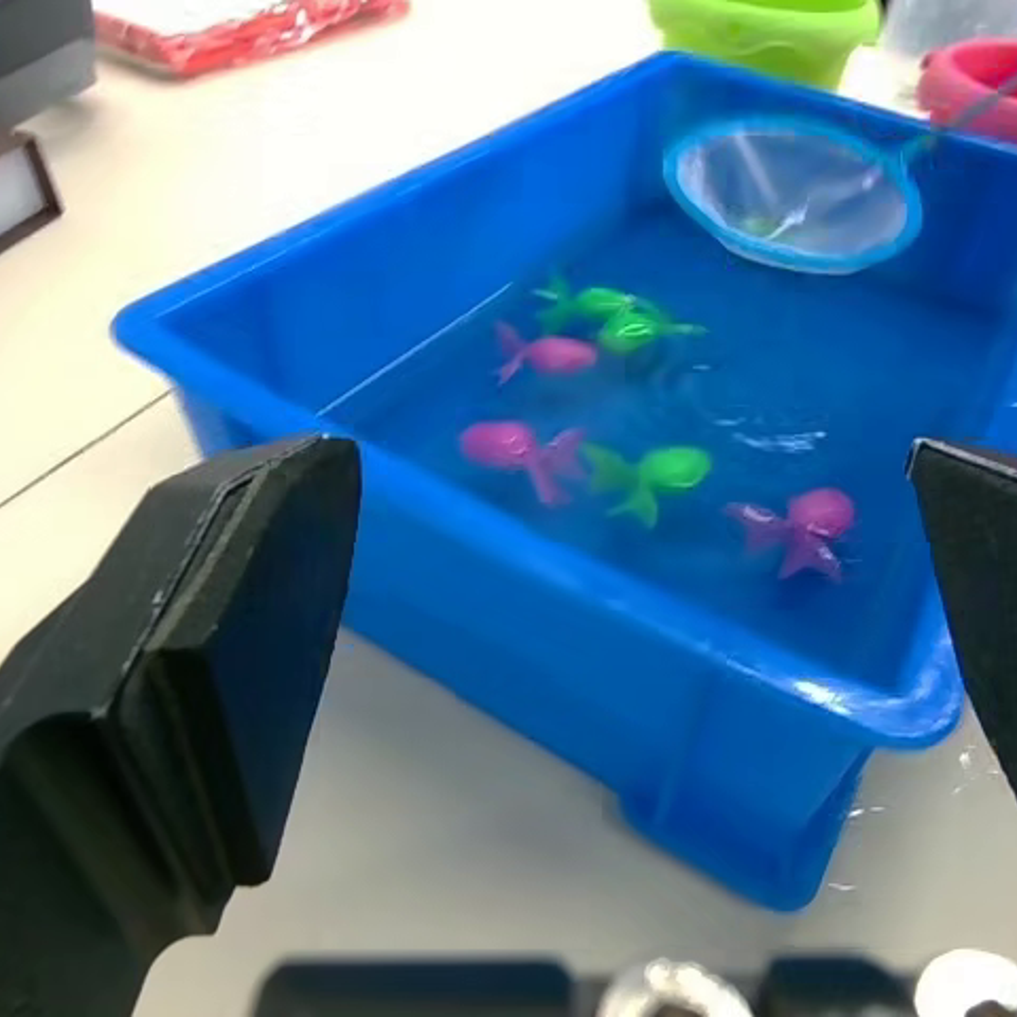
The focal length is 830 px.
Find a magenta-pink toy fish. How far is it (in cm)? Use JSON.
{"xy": [818, 513], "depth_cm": 22.9}
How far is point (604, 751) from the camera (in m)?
0.18
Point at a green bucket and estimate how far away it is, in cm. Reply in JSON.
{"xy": [799, 41], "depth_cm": 32.5}
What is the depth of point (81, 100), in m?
0.46
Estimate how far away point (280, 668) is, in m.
0.07
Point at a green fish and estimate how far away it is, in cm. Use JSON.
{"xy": [668, 471], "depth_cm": 24.2}
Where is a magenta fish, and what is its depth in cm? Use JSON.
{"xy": [556, 354], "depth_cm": 27.8}
